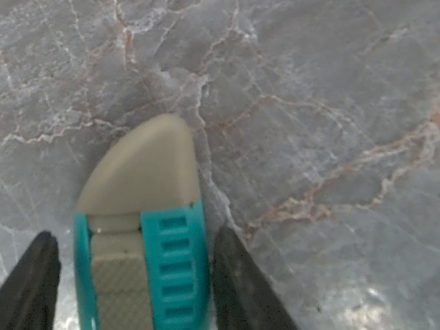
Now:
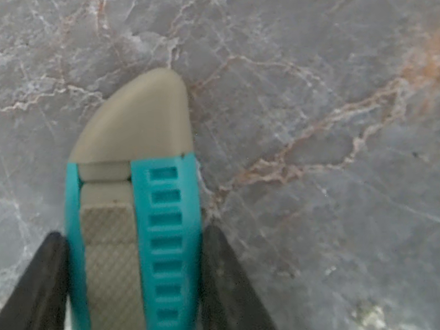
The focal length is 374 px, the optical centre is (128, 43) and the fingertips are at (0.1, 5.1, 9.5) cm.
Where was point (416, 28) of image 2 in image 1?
out of view
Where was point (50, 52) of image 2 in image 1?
[75, 84]
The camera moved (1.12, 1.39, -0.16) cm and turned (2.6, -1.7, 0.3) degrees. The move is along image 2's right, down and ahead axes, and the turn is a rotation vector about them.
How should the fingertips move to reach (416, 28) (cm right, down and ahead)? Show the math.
Same point in image 1: out of view, so can't triangulate
Depth: about 8.9 cm
Right of the camera = (x - centre x) * depth / focal length = (416 - 128) * 8.9 / 374 = 6.9 cm
Down from the camera = (y - centre y) * depth / focal length = (28 - 43) * 8.9 / 374 = -0.4 cm
Offset = (right, down, depth) - fingertips = (6.9, -0.4, 8.9) - (0.1, 5.1, 9.5) = (6.8, -5.5, -0.6) cm
Is that point where the fingertips would close? no
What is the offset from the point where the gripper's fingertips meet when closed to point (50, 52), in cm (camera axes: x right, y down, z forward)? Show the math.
Same point in image 1: (75, 84)
Lens distortion: small
Corrected for the turn = (75, 84) rotated by (-2.6, 1.7, -0.3) degrees = (86, 101)
Parallax in y = 101 - 52 = 49 px
Pixels from centre = 101 - 43 = 58 px
Depth = (focal length * move down - pixels from centre * move ahead) / parallax = (374 * 1.39 - 58 * (-0.16)) / 49 = (519.86 - (-9.28)) / 49 = 529.14 / 49 = 10.8 cm
Right of the camera = (x - centre x) * depth / focal length = (50 - 128) * 10.8 / 374 = -2.3 cm
Down from the camera = (y - centre y) * depth / focal length = (52 - 43) * 10.8 / 374 = 0.3 cm
Offset = (right, down, depth) - fingertips = (-2.3, 0.3, 10.8) - (0.1, 5.1, 9.5) = (-2.4, -4.8, 1.3) cm
Is that point where the fingertips would close? no
